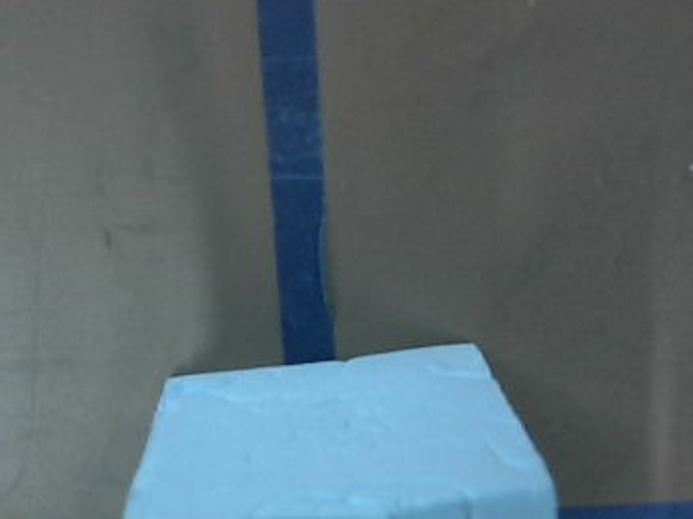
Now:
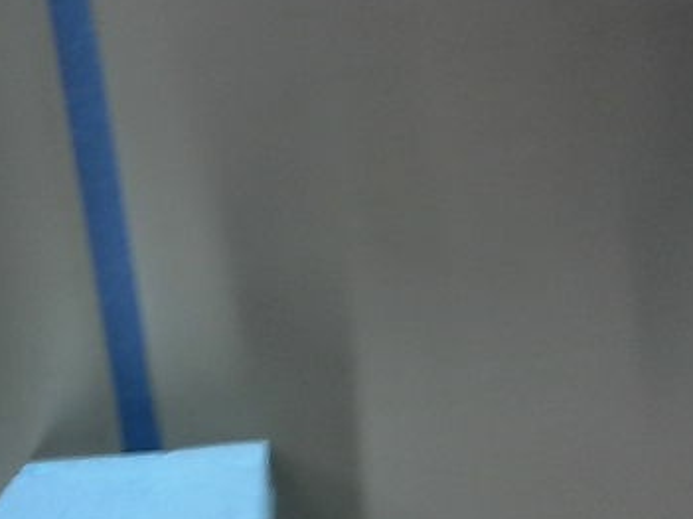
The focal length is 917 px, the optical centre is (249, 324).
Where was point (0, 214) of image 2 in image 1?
out of view
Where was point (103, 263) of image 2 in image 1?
out of view
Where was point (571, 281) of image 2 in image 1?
out of view
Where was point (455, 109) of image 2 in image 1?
out of view
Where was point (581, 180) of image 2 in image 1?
out of view
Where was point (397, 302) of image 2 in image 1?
out of view
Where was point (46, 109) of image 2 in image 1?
out of view
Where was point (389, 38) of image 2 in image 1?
out of view
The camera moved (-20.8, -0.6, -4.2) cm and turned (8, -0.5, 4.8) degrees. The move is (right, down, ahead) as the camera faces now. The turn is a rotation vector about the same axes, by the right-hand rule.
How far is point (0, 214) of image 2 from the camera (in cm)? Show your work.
Match in image 1: out of view, so can't triangulate
Depth ≈ 21.8 cm
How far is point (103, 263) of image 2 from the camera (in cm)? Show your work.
Match in image 1: out of view, so can't triangulate
Depth ≈ 21.9 cm
